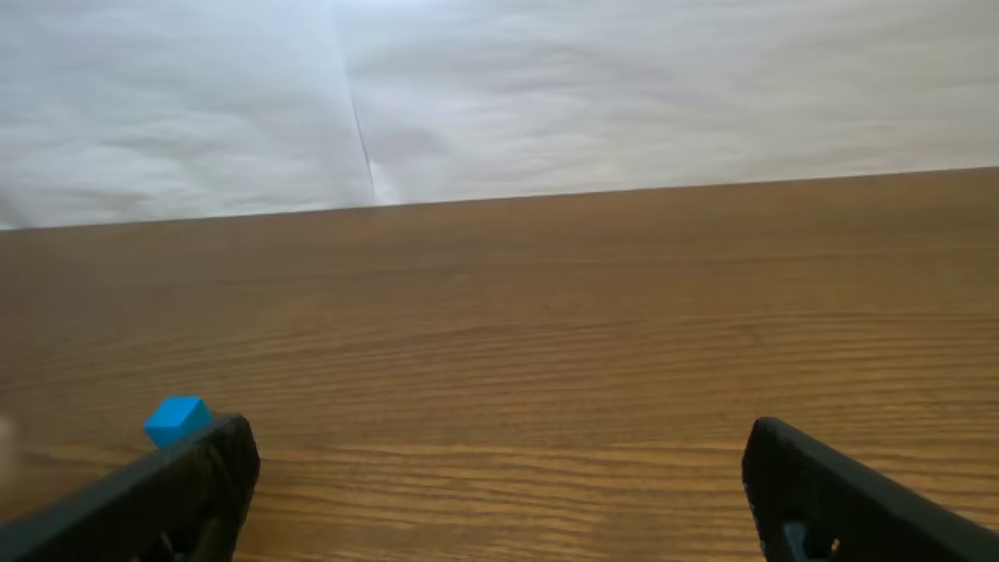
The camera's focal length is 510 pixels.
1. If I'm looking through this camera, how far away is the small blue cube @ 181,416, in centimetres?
33.3
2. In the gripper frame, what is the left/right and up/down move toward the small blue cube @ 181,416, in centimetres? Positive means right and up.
[-21.0, -15.8]
